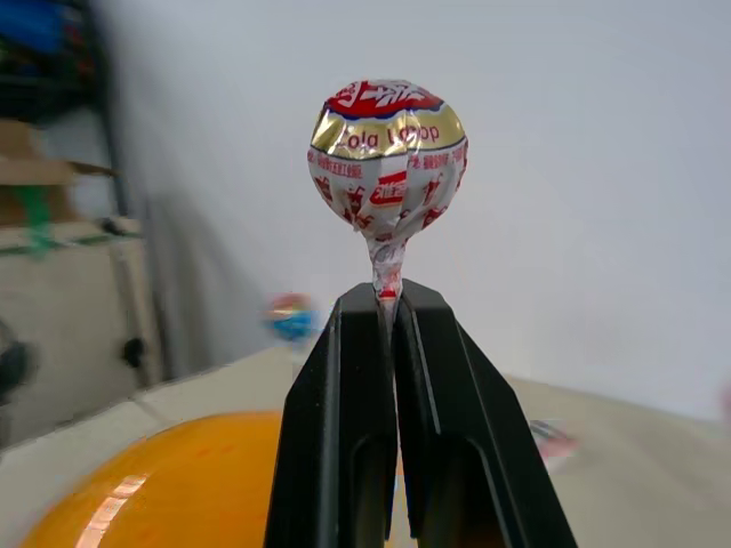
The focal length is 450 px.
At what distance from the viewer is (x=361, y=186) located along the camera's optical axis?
0.273ft

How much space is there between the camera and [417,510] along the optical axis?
6.7 cm

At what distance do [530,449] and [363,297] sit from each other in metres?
0.039

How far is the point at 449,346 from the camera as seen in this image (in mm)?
72

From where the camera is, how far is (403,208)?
8.5 cm

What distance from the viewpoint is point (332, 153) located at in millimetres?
85

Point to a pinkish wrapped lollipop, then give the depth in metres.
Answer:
(387, 154), 0.081 metres

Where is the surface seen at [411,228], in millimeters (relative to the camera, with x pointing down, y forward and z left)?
(-9, 88, -10)

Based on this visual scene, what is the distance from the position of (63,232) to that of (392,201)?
1.017 m

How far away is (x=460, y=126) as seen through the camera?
0.090 metres

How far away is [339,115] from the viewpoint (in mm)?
87

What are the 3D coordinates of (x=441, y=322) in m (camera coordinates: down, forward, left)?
(0.008, 0.078, -0.014)

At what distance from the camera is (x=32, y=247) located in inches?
34.17

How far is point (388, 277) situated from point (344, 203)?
17 millimetres
